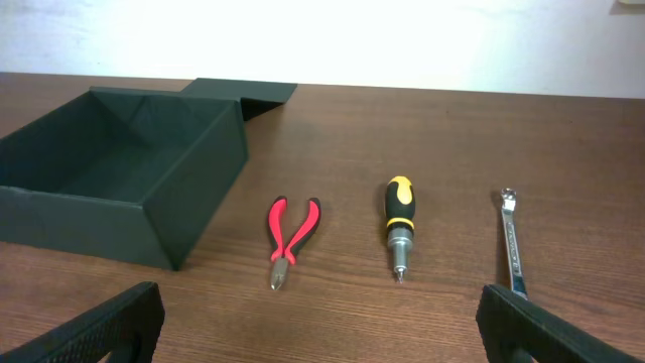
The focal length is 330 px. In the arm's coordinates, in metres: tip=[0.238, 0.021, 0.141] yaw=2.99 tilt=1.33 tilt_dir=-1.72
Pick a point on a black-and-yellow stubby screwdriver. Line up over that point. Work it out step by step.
Black-and-yellow stubby screwdriver: at (399, 224)
Spot straight below the gripper: below the picture
Gap right in the picture ~ 0.069 m
Gap up in the picture ~ 0.156 m
Picture right, in the arm's axes = (cos(yaw), sin(yaw)) = (cos(2.99), sin(2.99)) = (-0.989, 0.151)
Picture up, in the arm's axes = (-sin(yaw), cos(yaw)) = (-0.151, -0.989)
Move = gap right * picture right + gap up * picture up = 0.069 * (-0.989, 0.151) + 0.156 * (-0.151, -0.989) = (-0.092, -0.144) m
New position = tip + move = (0.238, 0.021) + (-0.092, -0.144) = (0.146, -0.123) m
Length of the move = sqrt((-0.092)**2 + (-0.144)**2) = 0.171 m
Lined up before moving (within 0.02 m)? 0.171 >= 0.02, so no
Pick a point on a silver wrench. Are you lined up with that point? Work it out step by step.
Silver wrench: at (514, 242)
Spot straight below the gripper: below the picture
Gap right in the picture ~ 0.179 m
Gap up in the picture ~ 0.151 m
Picture right, in the arm's axes = (cos(yaw), sin(yaw)) = (cos(2.99), sin(2.99)) = (-0.989, 0.151)
Picture up, in the arm's axes = (-sin(yaw), cos(yaw)) = (-0.151, -0.989)
Move = gap right * picture right + gap up * picture up = 0.179 * (-0.989, 0.151) + 0.151 * (-0.151, -0.989) = (-0.200, -0.122) m
New position = tip + move = (0.238, 0.021) + (-0.200, -0.122) = (0.038, -0.101) m
Length of the move = sqrt((-0.200)**2 + (-0.122)**2) = 0.234 m
Lined up (within 0.02 m)? 0.234 >= 0.02, so no
